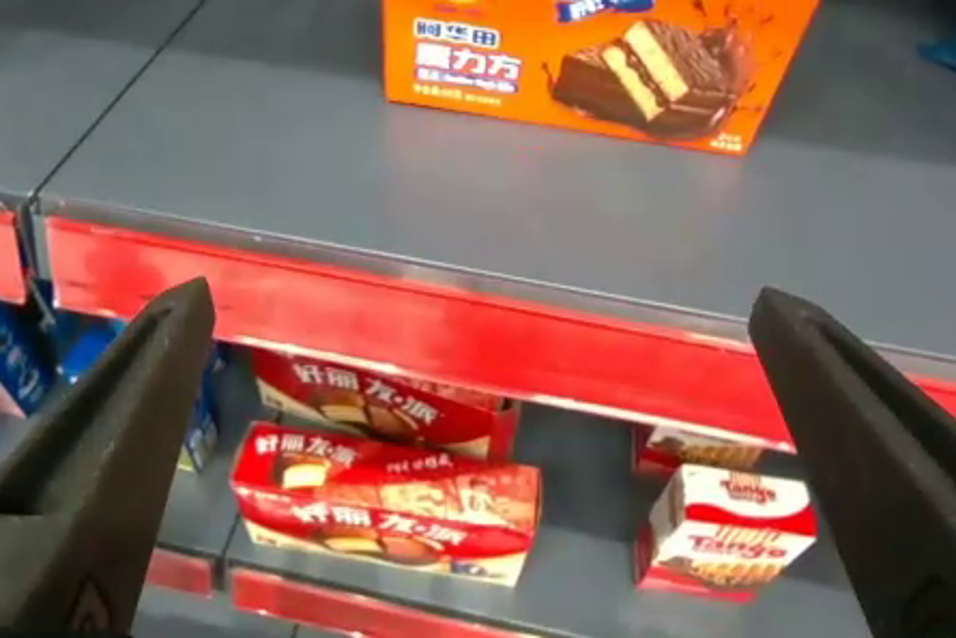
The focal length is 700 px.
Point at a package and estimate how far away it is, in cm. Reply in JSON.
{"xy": [342, 495], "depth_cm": 55.0}
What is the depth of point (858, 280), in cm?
28.8
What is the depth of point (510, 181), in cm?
31.6
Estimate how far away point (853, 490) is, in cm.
9.2
